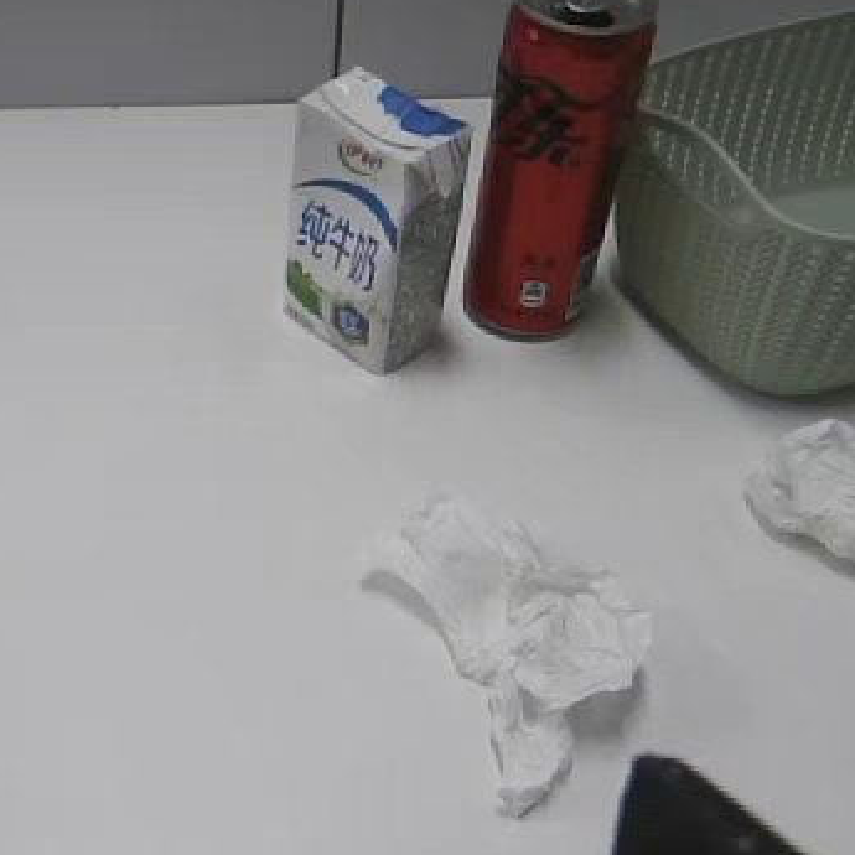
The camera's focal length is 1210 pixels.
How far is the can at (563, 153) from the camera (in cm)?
49.0
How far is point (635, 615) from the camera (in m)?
0.419
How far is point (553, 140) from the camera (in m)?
0.486
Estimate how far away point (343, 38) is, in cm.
68.3
